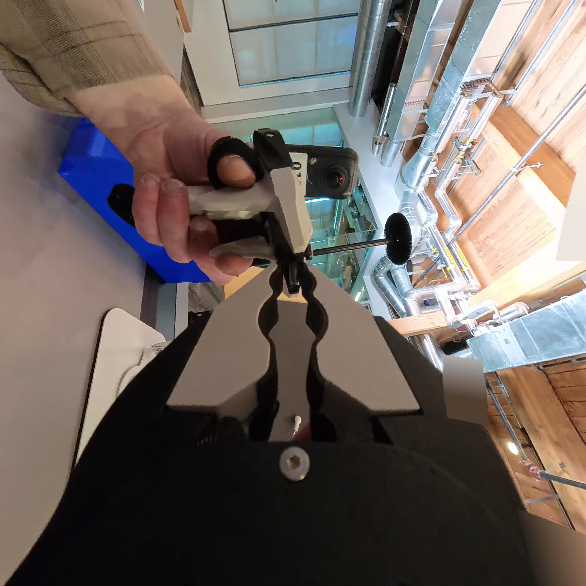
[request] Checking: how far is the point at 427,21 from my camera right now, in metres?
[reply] approximately 2.417 m
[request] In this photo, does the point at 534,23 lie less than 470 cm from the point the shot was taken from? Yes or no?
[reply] yes
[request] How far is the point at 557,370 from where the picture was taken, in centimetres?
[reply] approximately 245.4 cm
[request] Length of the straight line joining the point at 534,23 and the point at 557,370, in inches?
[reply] approximately 123.6 in
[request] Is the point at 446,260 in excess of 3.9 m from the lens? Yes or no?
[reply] no
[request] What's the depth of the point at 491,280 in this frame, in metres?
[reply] approximately 3.048 m
